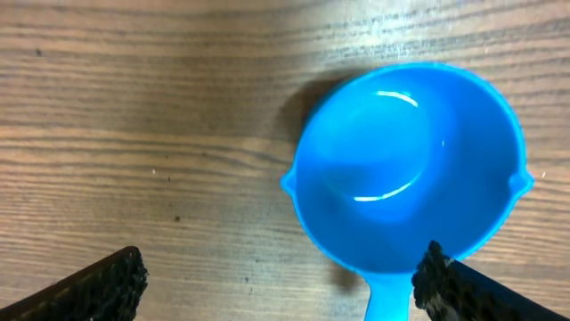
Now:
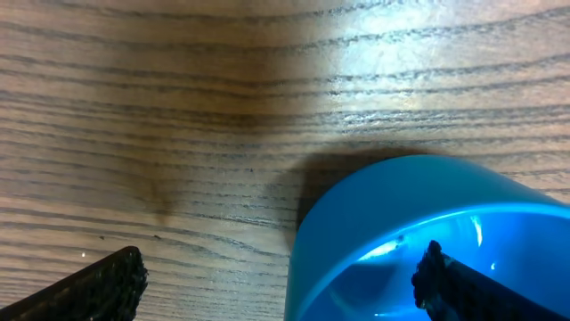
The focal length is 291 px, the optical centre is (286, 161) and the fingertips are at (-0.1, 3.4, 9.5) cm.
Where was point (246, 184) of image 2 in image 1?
[265, 108]
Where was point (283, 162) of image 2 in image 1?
[288, 90]
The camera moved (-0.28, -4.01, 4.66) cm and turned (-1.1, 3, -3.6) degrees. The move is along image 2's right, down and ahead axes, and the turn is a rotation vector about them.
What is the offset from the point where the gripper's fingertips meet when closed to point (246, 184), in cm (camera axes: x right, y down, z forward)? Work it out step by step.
Match in image 1: (265, 108)
Lens distortion: small
Corrected for the turn = (265, 108) rotated by (1.1, -3, 3.6) degrees = (253, 100)
Parallax in y = 100 - 184 = -84 px
Pixels from centre = 100 - 161 = -61 px
Depth = (focal length * move down - pixels from centre * move ahead) / parallax = (291 * (-4.01) - (-61) * 4.66) / (-84) = (-1166.91 - (-284.26)) / (-84) = -882.65 / (-84) = 10.5 cm
Right of the camera = (x - centre x) * depth / focal length = (246 - 286) * 10.5 / 291 = -1.4 cm
Down from the camera = (y - centre y) * depth / focal length = (184 - 161) * 10.5 / 291 = 0.8 cm
Offset = (right, down, depth) - fingertips = (-1.4, 0.8, 10.5) - (-0.1, 3.4, 9.5) = (-1.3, -2.6, 1.0) cm
Is that point where the fingertips would close? no
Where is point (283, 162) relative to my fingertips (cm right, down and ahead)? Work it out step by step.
Match in image 1: (288, 90)
Lens distortion: small
Corrected for the turn = (288, 90) rotated by (1.1, -3, 3.6) degrees = (277, 84)
Parallax in y = 84 - 162 = -78 px
Pixels from centre = 84 - 161 = -77 px
Depth = (focal length * move down - pixels from centre * move ahead) / parallax = (291 * (-4.01) - (-77) * 4.66) / (-78) = (-1166.91 - (-358.82)) / (-78) = -808.09 / (-78) = 10.4 cm
Right of the camera = (x - centre x) * depth / focal length = (283 - 286) * 10.4 / 291 = -0.1 cm
Down from the camera = (y - centre y) * depth / focal length = (162 - 161) * 10.4 / 291 = 0.0 cm
Offset = (right, down, depth) - fingertips = (-0.1, 0.0, 10.4) - (-0.1, 3.4, 9.5) = (0.0, -3.4, 0.9) cm
Is that point where the fingertips would close? no
